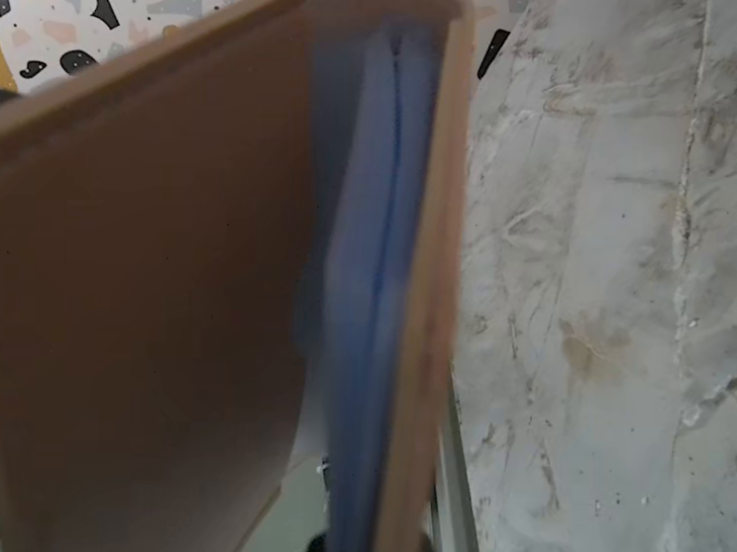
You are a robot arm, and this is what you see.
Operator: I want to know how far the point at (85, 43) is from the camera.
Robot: 0.694 m
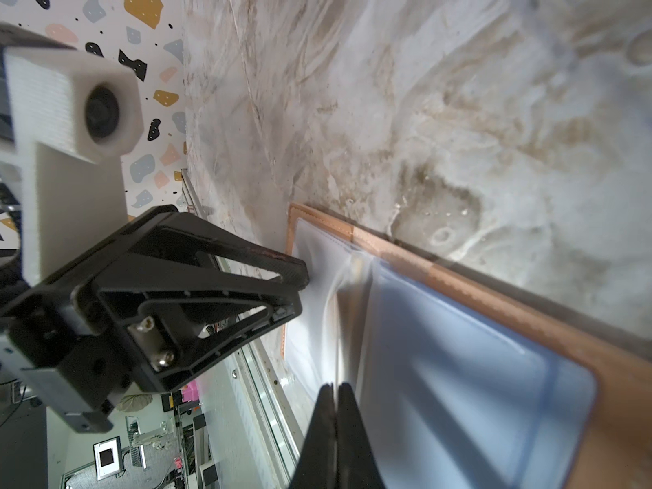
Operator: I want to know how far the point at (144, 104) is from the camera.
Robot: 0.522 m
